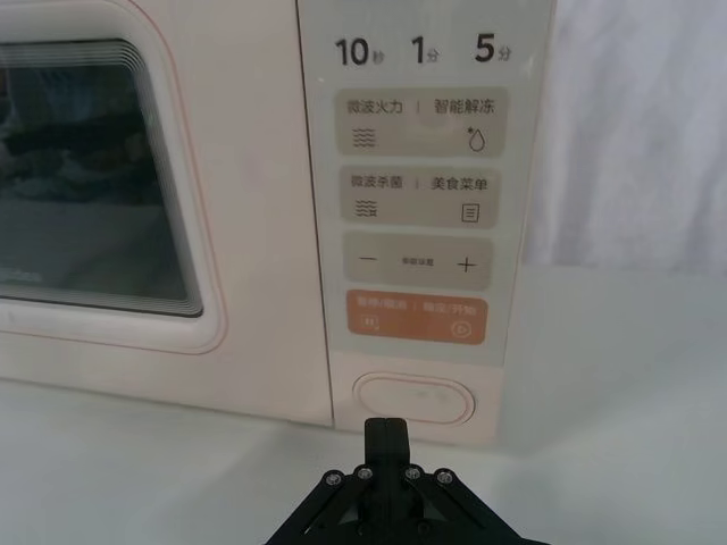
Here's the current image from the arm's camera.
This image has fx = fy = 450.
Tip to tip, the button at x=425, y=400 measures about 6 centimetres.
